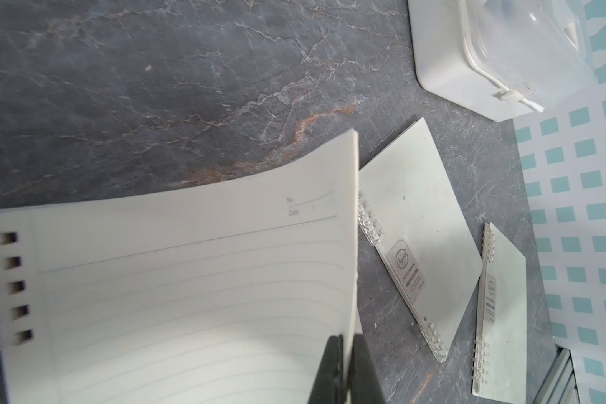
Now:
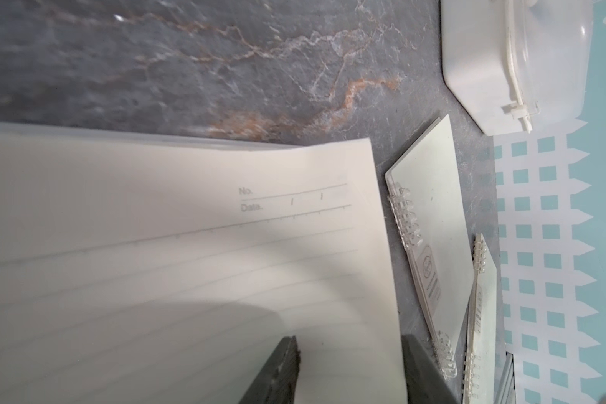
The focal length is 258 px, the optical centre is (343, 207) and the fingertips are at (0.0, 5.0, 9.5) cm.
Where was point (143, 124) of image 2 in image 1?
[141, 188]
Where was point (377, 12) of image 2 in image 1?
[325, 56]
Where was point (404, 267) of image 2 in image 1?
[375, 259]
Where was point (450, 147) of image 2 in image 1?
[428, 147]
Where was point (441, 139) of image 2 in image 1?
[415, 142]
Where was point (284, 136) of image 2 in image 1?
[239, 175]
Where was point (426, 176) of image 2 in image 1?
[395, 178]
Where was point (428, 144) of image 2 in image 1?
[396, 149]
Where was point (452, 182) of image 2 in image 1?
[434, 178]
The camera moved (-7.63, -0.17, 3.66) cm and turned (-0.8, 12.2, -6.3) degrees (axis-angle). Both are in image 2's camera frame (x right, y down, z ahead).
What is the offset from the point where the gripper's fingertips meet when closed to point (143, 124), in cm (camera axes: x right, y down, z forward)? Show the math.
In image 1: (141, 188)
Lens distortion: small
Without the rotation = (141, 188) rotated by (0.8, -12.2, 6.3) degrees = (37, 149)
Disparity in x = 37 - 143 = -106 px
Pixels from centre = 37 - 343 = -306 px
Depth = (focal length * move right - pixels from centre * move ahead) / disparity = (258 * (-7.63) - (-306) * 3.66) / (-106) = (-1968.54 - (-1119.96)) / (-106) = -848.58 / (-106) = 8.0 cm
Right of the camera ≈ -6.2 cm
Down from the camera ≈ -2.4 cm
Offset = (right, down, depth) - fingertips = (-6.2, -2.4, 8.0) - (0.0, 5.0, 9.5) = (-6.2, -7.4, -1.5) cm
Would the fingertips close on that exact spot? no
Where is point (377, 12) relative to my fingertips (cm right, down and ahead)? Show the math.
In image 1: (325, 56)
Lens distortion: small
Without the rotation = (325, 56) rotated by (0.8, -12.2, 6.3) degrees = (286, 42)
Disparity in x = 286 - 377 = -91 px
Pixels from centre = 286 - 343 = -57 px
Depth = (focal length * move right - pixels from centre * move ahead) / disparity = (258 * (-7.63) - (-57) * 3.66) / (-91) = (-1968.54 - (-208.62)) / (-91) = -1759.92 / (-91) = 19.3 cm
Right of the camera ≈ 2.5 cm
Down from the camera ≈ -13.7 cm
Offset = (right, down, depth) - fingertips = (2.5, -13.7, 19.3) - (0.0, 5.0, 9.5) = (2.5, -18.7, 9.8) cm
Would the fingertips close on that exact spot? no
